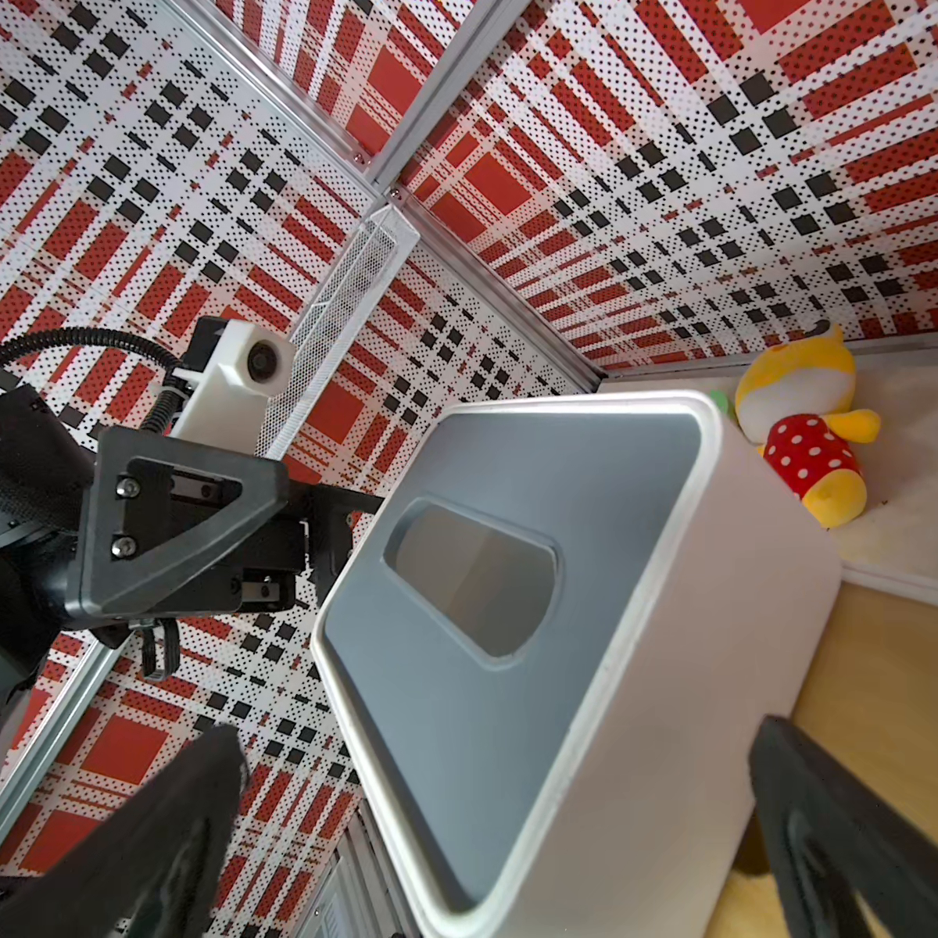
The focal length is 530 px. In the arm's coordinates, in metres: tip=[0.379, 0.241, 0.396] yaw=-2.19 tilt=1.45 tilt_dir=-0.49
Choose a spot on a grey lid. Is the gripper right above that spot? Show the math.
Grey lid: at (566, 480)
Going straight down, the gripper lands at: (539, 786)
Error right in the image ≈ 0.019 m
Error up in the image ≈ 0.070 m
Image right, in the arm's axes = (cos(yaw), sin(yaw)) = (cos(-2.19), sin(-2.19)) = (-0.580, -0.814)
Image up, in the arm's axes = (-sin(yaw), cos(yaw)) = (0.814, -0.580)
Move = error right × image right + error up × image up = 0.019 × (-0.580, -0.814) + 0.070 × (0.814, -0.580) = (0.046, -0.056) m
Target = tip + move = (0.379, 0.241) + (0.046, -0.056) = (0.425, 0.185) m
Distance to move = √(0.046² + (-0.056)²) = 0.072 m
Lined up (within 0.02 m)? 0.072 ≥ 0.02, so no
